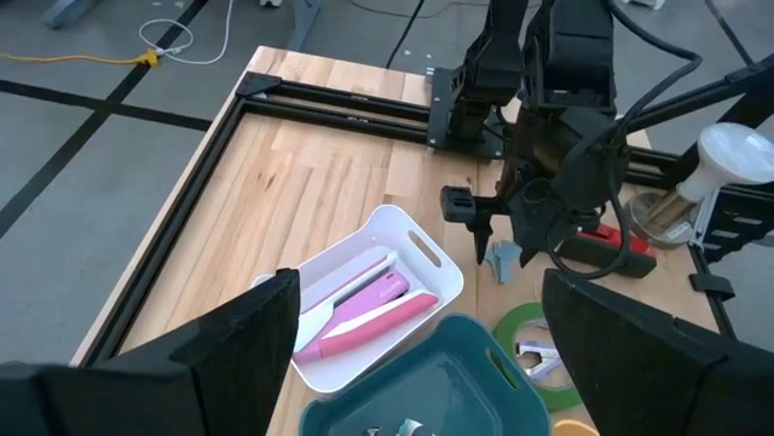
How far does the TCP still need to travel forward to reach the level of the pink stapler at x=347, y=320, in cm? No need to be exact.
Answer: Estimated 27cm.
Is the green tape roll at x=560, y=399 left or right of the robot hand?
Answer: Right, as far as I can tell.
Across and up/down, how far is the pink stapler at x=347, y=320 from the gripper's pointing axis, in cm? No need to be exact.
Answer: Move 6cm to the left and 19cm down.
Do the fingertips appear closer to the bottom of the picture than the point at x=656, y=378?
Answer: No.
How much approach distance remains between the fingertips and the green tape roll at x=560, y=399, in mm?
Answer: 239mm from the fingertips.
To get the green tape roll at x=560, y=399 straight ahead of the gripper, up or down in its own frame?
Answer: You'd move down.
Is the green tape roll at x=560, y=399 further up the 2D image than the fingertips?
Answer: No.
